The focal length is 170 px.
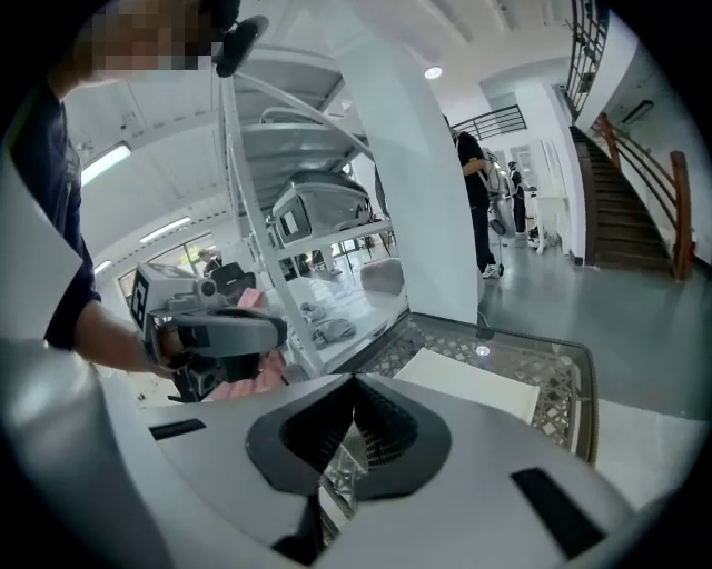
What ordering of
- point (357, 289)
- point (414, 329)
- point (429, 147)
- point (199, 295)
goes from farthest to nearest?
point (357, 289) → point (414, 329) → point (429, 147) → point (199, 295)

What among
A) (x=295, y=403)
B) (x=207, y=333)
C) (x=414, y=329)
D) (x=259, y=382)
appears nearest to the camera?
(x=295, y=403)

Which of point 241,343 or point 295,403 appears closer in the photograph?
point 295,403

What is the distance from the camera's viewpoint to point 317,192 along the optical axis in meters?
0.50

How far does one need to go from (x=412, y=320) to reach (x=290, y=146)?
841mm

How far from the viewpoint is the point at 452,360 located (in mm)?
296

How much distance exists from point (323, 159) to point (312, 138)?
232 millimetres

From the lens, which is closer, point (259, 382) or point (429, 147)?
point (429, 147)

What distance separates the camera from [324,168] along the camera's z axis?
2.748 ft

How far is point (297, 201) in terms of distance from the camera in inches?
19.69

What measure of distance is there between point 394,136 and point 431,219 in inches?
11.56

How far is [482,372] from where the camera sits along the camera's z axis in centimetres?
24.5

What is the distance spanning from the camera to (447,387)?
0.826ft

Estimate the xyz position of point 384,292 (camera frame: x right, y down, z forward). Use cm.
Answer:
(17.5, 3.4, 104.0)

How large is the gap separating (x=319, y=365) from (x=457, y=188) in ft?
2.45

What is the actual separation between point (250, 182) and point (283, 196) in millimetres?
209

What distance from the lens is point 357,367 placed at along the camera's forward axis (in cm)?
48.9

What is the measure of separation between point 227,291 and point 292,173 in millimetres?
1166

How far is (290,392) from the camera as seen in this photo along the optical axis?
0.266 feet

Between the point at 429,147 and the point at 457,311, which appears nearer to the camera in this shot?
the point at 429,147

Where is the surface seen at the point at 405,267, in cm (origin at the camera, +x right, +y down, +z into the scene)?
(18.9, -7.8, 63.1)

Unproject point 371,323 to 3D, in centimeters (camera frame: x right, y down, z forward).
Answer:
(6.8, 17.0, 76.8)

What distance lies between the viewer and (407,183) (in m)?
0.47
